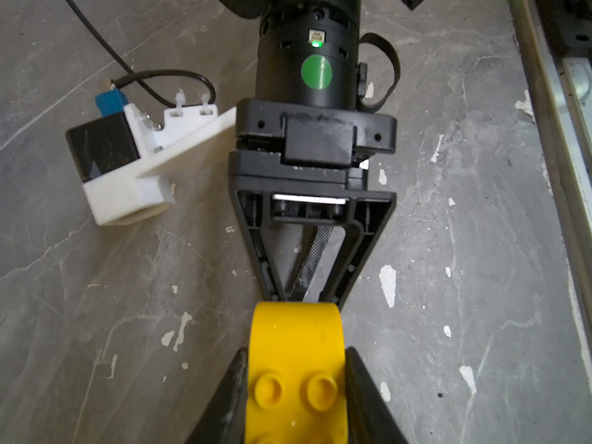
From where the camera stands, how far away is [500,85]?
0.23m

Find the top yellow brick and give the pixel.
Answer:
(294, 333)

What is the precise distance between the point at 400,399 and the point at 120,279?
20.9 cm

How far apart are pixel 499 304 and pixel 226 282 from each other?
0.19 m

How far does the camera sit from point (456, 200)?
0.20 metres

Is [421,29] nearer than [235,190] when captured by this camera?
No

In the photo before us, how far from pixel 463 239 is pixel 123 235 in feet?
0.85

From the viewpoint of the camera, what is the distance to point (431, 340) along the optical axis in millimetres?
179

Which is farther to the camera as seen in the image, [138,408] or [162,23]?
[162,23]

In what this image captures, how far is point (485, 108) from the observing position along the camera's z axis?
0.23 meters

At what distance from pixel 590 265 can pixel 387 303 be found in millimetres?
146

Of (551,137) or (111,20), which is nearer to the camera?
(551,137)

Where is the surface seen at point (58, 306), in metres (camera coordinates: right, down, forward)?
(-0.173, 0.058, 0.189)

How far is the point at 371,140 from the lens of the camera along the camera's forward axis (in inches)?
4.77

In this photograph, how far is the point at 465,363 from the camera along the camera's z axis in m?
0.17

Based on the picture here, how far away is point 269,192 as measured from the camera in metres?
0.12

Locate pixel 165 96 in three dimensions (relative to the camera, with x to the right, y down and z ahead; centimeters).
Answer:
(-12.1, -10.9, 23.8)

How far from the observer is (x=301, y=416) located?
6.8cm
